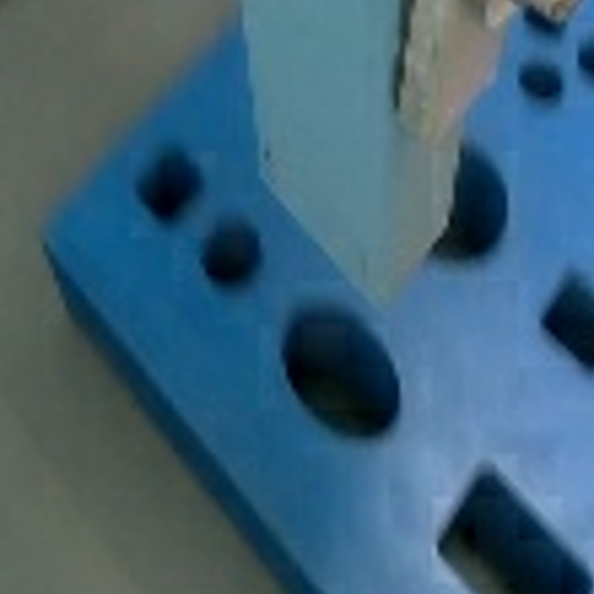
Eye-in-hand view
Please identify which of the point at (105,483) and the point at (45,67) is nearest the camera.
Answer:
The point at (105,483).
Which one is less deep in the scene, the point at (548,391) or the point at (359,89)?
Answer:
The point at (359,89).
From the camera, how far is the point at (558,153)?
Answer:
32.1 centimeters.
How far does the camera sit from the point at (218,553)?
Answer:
31.8 centimeters.
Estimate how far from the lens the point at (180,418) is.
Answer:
28.9 centimeters.
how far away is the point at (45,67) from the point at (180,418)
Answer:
17.5 centimeters.
